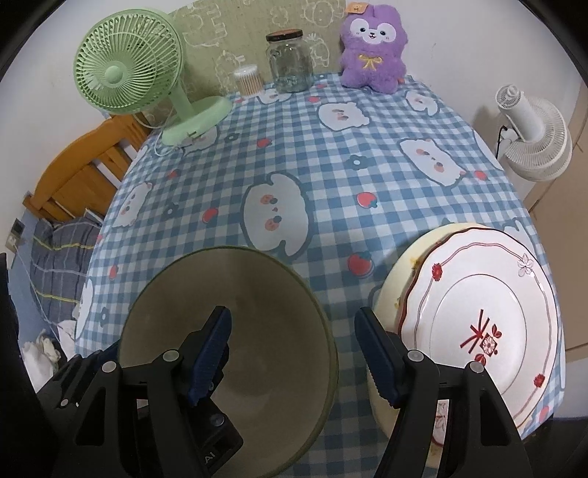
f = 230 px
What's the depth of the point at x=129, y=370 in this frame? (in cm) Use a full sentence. In this image, the depth of the point at x=129, y=370 is roughly 6.4cm.
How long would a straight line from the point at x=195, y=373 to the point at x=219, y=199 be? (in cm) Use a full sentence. The point at x=219, y=199 lies at a distance from the point at x=195, y=373 of about 24.3cm.
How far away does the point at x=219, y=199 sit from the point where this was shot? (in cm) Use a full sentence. Relative to the camera, the point at x=219, y=199 sits at a depth of 27.5cm.
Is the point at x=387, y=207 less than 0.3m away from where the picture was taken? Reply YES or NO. YES.
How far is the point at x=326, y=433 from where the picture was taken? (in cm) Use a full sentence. In this image, the depth of the point at x=326, y=433 is roughly 14.2cm.
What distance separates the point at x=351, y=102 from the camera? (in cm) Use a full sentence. The point at x=351, y=102 sits 33.8cm from the camera.
